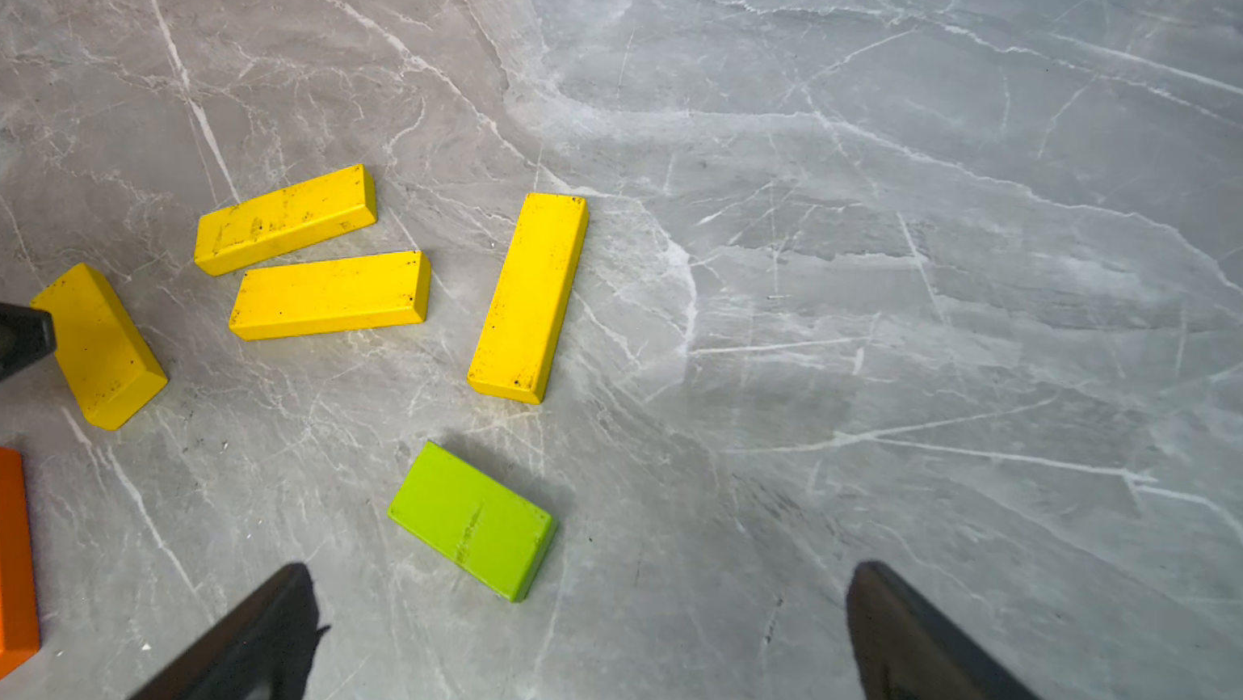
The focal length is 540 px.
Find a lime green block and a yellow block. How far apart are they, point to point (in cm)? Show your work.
Lime green block: at (455, 507), depth: about 19.9 cm
Yellow block: at (514, 356), depth: about 22.4 cm
Offset across the image: about 5.2 cm
Depth offset = 22.4 - 19.9 = 2.5 cm
Straight-line distance = sqrt(offset across the image^2 + depth offset^2) = sqrt(5.2^2 + 2.5^2) = 5.8 cm
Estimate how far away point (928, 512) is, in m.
0.19
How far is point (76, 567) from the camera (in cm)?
22.3
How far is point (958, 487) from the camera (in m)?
0.19
